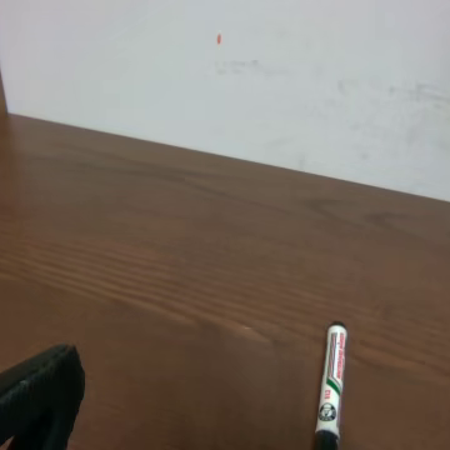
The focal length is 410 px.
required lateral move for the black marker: Right.
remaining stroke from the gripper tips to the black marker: 9.9 cm.
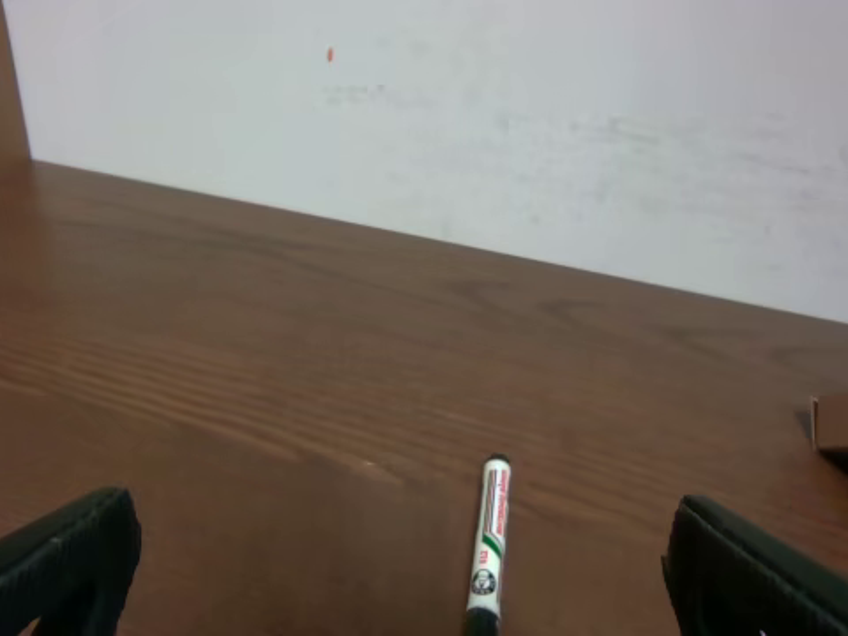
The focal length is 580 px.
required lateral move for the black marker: Right.
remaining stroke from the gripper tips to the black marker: 10.1 cm.
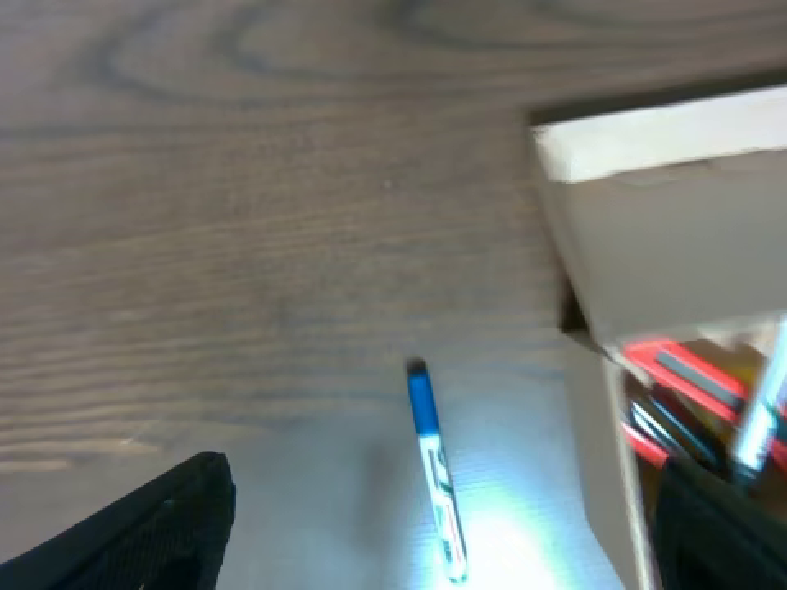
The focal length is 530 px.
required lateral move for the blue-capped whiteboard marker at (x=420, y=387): Left.
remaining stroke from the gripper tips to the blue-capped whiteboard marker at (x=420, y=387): 21.4 cm.
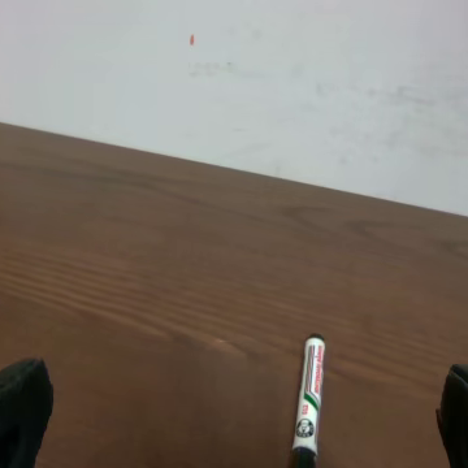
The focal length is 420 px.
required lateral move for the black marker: Right.
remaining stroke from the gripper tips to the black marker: 10.2 cm.
